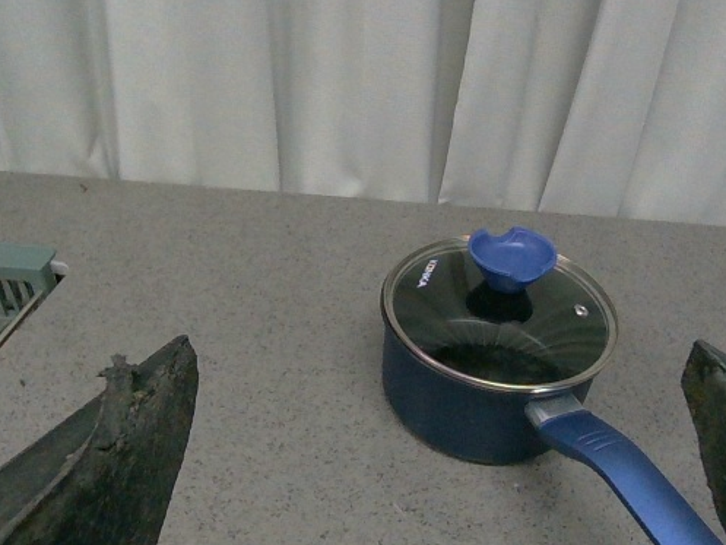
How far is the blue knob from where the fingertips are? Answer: 12.5 inches
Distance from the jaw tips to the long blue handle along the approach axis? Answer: 4.4 inches
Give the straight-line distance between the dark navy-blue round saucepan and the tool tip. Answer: 11.8 inches
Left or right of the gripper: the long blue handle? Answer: Right
